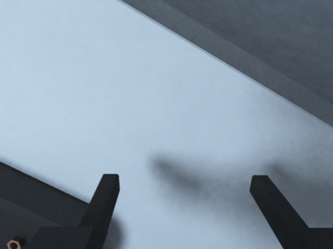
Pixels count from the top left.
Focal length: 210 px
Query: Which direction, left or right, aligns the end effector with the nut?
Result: left
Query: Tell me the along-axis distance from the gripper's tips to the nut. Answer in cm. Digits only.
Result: 2.5
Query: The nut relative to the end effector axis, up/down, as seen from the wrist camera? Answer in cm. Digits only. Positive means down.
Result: 7.3
